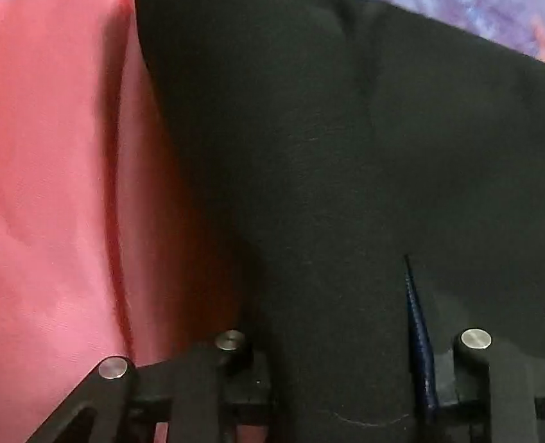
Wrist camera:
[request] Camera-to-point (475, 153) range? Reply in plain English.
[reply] Roughly 0.181 meters from the viewpoint.
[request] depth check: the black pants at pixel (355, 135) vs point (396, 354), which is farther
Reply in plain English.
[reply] I think the black pants at pixel (355, 135).
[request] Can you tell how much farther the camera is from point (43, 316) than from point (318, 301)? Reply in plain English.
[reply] Looks like 0.037 meters.
